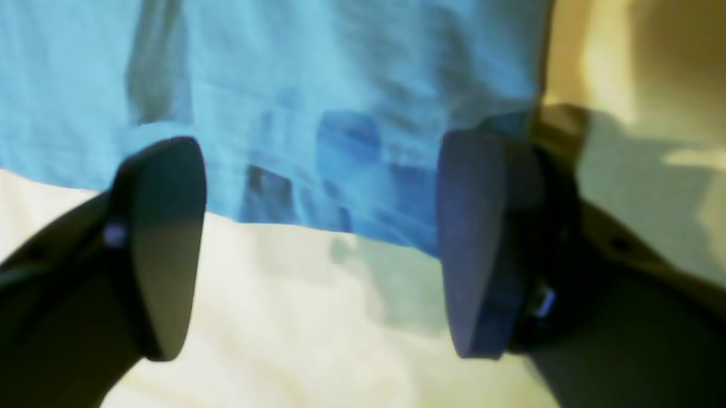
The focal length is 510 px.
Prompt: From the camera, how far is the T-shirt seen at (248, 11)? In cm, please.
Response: About 15.9 cm.

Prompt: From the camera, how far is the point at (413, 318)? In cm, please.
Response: About 17.4 cm.

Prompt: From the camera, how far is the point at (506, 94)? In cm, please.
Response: About 14.0 cm.

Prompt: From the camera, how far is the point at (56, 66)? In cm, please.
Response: About 19.8 cm.

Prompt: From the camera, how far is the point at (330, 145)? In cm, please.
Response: About 16.2 cm.

